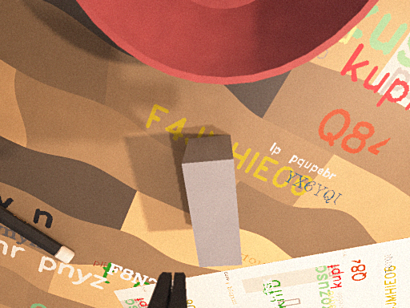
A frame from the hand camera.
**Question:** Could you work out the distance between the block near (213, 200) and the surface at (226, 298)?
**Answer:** 13.0 centimeters

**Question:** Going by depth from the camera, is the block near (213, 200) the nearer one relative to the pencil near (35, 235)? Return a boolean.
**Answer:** True

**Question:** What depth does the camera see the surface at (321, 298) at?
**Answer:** 21.7 centimeters

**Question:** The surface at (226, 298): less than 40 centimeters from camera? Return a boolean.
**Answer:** True

